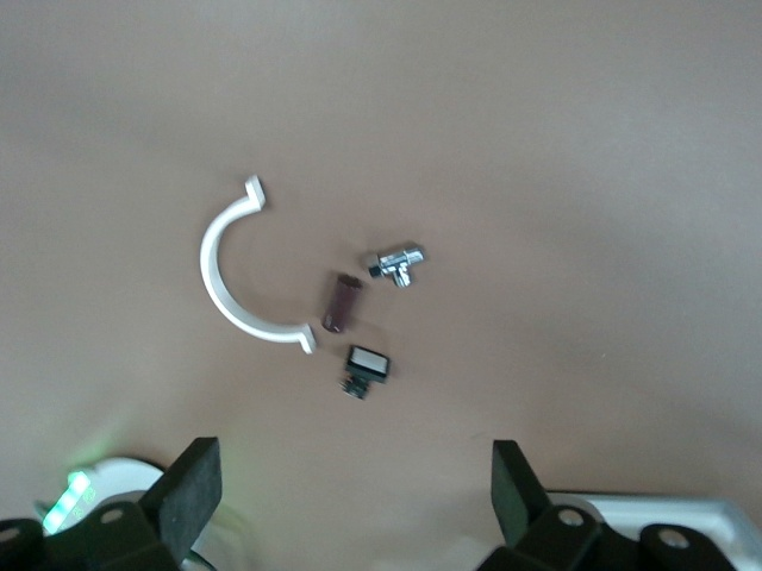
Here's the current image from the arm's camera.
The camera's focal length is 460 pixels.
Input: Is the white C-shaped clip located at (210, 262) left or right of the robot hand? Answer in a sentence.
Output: Pretty sure it's left.
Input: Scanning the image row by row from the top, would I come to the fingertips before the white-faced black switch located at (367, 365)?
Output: No.
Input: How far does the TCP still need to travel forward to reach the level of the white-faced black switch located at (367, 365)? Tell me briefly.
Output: 359mm from the fingertips.
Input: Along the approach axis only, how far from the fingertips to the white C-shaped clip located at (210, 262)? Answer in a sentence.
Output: It's 340mm.
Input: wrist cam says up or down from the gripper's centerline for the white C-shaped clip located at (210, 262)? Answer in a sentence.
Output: It's up.
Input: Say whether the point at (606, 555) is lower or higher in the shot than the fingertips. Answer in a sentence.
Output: The point at (606, 555) is lower in the shot.
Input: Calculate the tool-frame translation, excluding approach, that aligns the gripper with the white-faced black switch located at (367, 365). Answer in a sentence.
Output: Go 10mm to the left and 55mm down.
